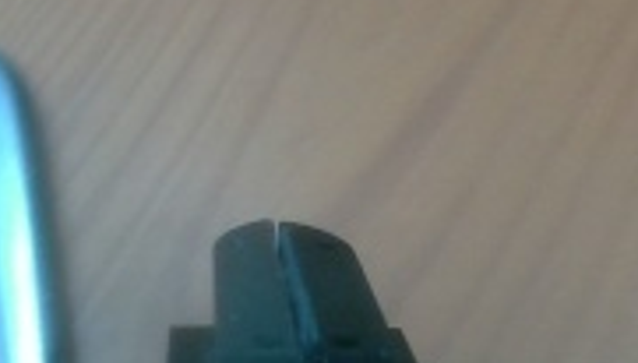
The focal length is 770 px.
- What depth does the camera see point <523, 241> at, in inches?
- About 5.7 inches.
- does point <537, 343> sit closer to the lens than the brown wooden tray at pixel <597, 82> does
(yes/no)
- Yes.
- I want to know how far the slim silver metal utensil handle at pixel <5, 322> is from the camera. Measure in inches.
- About 4.7 inches.
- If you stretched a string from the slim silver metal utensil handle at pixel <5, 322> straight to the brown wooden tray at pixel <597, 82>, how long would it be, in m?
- About 0.122 metres.
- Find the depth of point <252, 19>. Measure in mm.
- About 156 millimetres.
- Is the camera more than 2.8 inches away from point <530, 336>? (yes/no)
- Yes.
